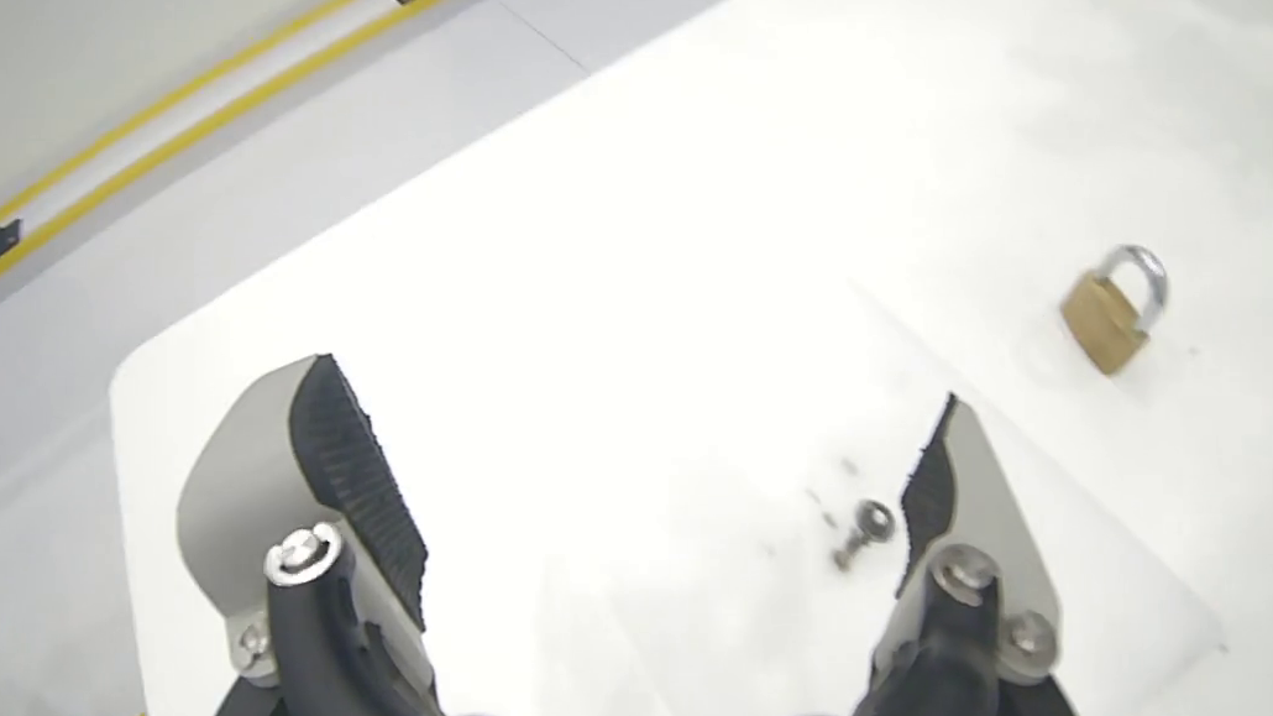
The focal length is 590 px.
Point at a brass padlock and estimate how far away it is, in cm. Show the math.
Position in the image: (1095, 309)
Edge pixels: (1087, 272), (1148, 333)
Apparent span = √((1148 - 1087)² + (333 - 272)²) = 86 px
True span ≈ 3.9 cm
Distance from the camera = focal length · true span / apparent span = 590 · 3.9 / 86 = 26.8 cm
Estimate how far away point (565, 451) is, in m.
0.320
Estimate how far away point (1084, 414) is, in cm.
28.1
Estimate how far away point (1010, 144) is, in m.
0.370
